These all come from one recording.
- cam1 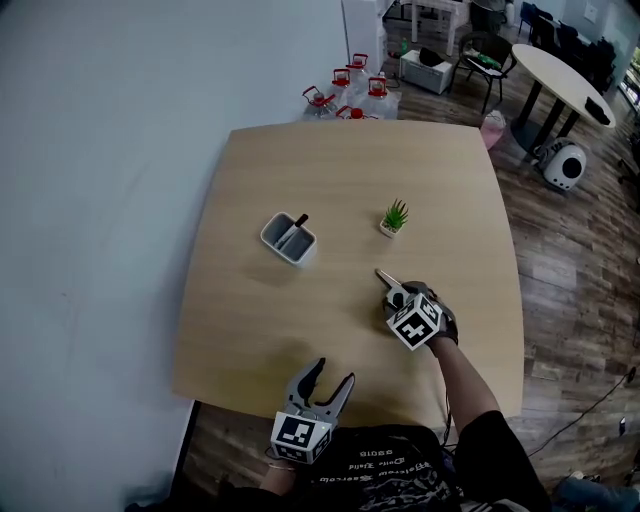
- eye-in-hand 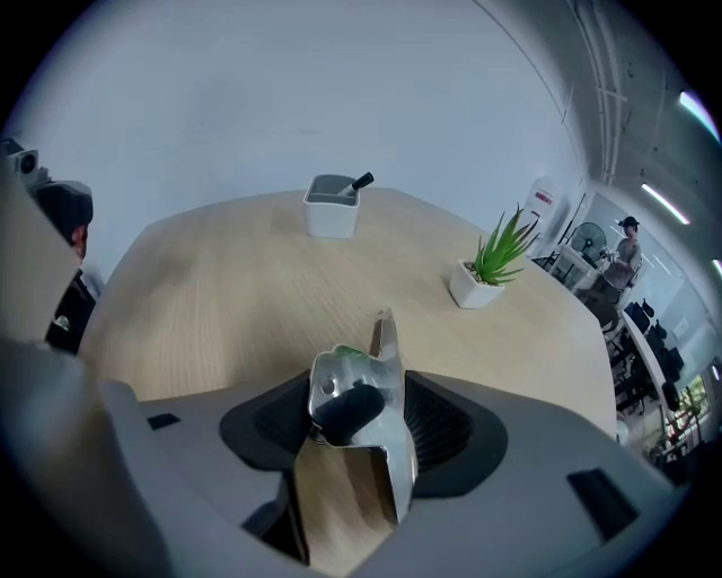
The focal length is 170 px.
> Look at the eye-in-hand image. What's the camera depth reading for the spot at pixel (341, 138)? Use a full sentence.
The spot at pixel (341, 138) sits 0.598 meters from the camera.
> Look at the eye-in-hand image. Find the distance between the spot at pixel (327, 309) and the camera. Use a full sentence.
The depth of the spot at pixel (327, 309) is 0.177 meters.
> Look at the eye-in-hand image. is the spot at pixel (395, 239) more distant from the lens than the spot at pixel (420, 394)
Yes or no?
Yes.
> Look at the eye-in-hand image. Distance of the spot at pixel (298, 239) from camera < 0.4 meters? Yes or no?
Yes.
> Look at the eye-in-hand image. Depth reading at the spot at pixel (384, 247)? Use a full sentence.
Measured from the camera, the spot at pixel (384, 247) is 0.295 meters away.
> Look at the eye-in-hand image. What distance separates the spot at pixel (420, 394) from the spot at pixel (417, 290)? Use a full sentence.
The 3D distance between the spot at pixel (420, 394) and the spot at pixel (417, 290) comes to 0.160 meters.
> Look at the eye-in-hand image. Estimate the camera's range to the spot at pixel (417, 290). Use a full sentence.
The estimated depth of the spot at pixel (417, 290) from the camera is 0.220 meters.
